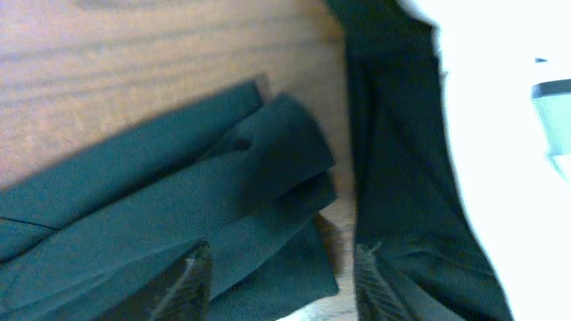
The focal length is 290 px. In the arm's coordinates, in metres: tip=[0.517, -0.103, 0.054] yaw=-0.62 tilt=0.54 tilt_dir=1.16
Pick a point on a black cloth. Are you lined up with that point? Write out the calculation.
Black cloth: at (209, 176)
Going straight down, the gripper lands at: (296, 237)
Error right in the image ≈ -0.045 m
Error up in the image ≈ 0.030 m
Image right, in the arm's axes = (cos(yaw), sin(yaw)) = (cos(-0.62), sin(-0.62)) = (0.814, -0.581)
Image up, in the arm's axes = (-sin(yaw), cos(yaw)) = (0.581, 0.814)
Move = error right * image right + error up * image up = -0.045 * (0.814, -0.581) + 0.030 * (0.581, 0.814) = (-0.019, 0.051) m
New position = tip + move = (0.517, -0.103) + (-0.019, 0.051) = (0.498, -0.052) m
Distance to move = sqrt((-0.019)^2 + 0.051^2) = 0.054 m
Lined up (within 0.02 m)? 0.054 >= 0.02, so no
